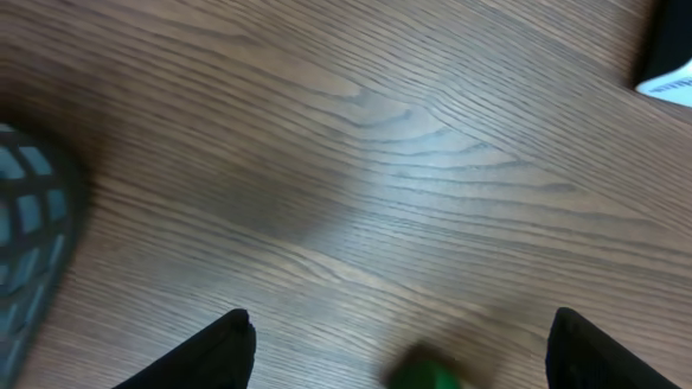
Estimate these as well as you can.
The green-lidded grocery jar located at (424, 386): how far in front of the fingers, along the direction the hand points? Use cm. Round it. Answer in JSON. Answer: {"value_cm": 12}
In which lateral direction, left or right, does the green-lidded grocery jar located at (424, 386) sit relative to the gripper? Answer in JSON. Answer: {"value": "right"}
